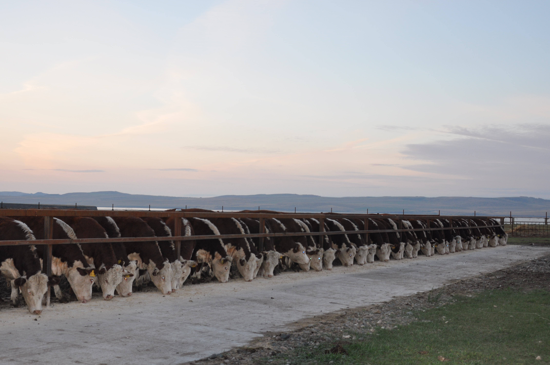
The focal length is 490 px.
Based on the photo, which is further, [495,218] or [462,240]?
[495,218]

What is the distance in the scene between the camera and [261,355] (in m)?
5.77

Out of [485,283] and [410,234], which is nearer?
[485,283]

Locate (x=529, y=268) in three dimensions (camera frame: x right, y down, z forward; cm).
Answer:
(842, 287, 1630)

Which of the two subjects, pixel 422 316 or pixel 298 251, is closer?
pixel 422 316

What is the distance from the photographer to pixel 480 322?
7.81 metres

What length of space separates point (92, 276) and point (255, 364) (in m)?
4.68

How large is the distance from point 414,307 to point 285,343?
147 inches

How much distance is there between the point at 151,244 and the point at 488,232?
25922 mm

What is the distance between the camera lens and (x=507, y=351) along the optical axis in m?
6.09

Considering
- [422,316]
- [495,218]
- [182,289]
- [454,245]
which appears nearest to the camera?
[422,316]

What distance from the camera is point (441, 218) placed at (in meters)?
27.1

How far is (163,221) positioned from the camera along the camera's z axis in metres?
13.0

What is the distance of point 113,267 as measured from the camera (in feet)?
30.6

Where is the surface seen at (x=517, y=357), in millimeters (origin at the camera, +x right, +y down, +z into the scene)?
(2881, 2080, 5848)

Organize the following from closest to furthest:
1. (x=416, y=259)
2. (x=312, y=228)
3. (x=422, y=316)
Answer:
(x=422, y=316), (x=312, y=228), (x=416, y=259)

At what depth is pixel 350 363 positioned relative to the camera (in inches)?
218

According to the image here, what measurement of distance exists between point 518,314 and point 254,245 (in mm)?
7018

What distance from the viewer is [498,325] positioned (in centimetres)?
755

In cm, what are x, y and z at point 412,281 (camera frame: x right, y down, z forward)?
(366, 264, 1308)

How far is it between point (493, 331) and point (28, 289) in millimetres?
7197

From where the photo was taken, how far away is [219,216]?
42.7ft

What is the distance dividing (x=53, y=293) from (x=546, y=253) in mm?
21991
